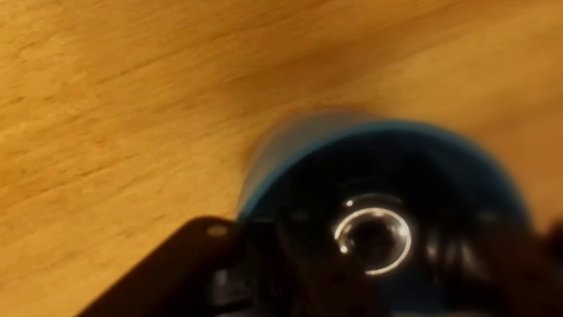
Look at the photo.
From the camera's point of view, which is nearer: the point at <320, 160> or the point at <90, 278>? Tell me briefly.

The point at <320, 160> is closer.

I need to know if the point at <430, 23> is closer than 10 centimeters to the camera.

No

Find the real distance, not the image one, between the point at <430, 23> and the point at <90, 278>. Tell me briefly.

It comes to 16.6 centimeters.

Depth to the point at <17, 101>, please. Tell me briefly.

Close to 19.7 centimeters.

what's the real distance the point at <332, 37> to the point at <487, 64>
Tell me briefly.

That's roughly 5.9 centimeters.

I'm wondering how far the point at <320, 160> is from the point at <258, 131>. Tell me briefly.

It's about 4.8 centimeters.

